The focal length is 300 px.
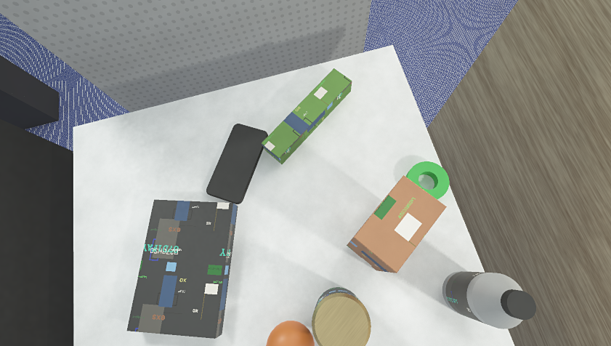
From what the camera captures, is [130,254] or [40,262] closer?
[130,254]

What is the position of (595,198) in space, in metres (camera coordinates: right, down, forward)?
(0.521, 0.046, 0.541)

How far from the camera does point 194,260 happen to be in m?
0.490

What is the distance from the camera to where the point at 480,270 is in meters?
0.480

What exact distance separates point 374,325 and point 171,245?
13.88 inches

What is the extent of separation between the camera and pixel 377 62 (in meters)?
0.606

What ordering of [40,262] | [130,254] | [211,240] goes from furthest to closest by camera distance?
1. [40,262]
2. [130,254]
3. [211,240]

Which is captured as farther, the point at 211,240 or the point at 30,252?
the point at 30,252

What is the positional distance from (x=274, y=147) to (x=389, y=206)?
0.794 ft

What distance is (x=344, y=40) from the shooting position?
0.805 metres

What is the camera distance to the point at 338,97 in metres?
0.558

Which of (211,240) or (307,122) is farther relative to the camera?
(307,122)

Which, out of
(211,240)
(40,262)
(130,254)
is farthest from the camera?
(40,262)

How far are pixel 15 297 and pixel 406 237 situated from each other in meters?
0.642

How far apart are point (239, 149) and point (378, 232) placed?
317 mm

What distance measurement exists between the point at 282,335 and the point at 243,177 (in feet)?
0.871

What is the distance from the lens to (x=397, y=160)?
21.38 inches

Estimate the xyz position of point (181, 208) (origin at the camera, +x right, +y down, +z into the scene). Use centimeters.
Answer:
(-21.4, 6.0, 51.8)

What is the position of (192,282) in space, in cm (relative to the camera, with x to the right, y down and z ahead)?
(-18.0, 17.4, 48.0)

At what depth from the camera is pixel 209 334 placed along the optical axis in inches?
17.96

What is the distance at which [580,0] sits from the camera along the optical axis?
18.87 inches

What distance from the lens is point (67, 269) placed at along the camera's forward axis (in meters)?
0.624

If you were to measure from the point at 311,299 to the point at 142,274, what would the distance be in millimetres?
279
